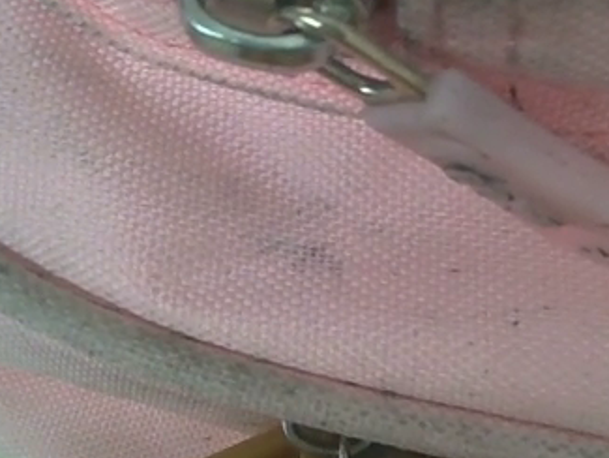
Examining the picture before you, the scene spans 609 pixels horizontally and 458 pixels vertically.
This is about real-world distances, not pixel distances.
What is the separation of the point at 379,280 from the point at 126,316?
1.00 inches

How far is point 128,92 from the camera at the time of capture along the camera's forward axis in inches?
2.74

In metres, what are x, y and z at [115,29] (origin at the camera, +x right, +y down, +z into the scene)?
(-0.017, -0.018, 0.068)

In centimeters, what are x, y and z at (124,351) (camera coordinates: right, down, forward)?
(-1.8, 1.2, 7.5)

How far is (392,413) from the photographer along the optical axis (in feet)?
0.233

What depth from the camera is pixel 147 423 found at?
0.307 feet

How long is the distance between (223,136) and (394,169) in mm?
16

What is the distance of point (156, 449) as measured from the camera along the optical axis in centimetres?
9.5

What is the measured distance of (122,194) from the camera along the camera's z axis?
0.233 feet

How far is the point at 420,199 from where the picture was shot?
66mm

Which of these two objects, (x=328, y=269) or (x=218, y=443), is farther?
(x=218, y=443)

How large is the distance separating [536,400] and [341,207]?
0.026m

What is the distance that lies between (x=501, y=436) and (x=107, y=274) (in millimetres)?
41

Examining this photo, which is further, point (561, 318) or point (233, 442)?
point (233, 442)

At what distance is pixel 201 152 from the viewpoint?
69mm

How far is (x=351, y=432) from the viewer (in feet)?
0.238

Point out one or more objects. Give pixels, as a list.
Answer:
- small zip ring [321, 449]
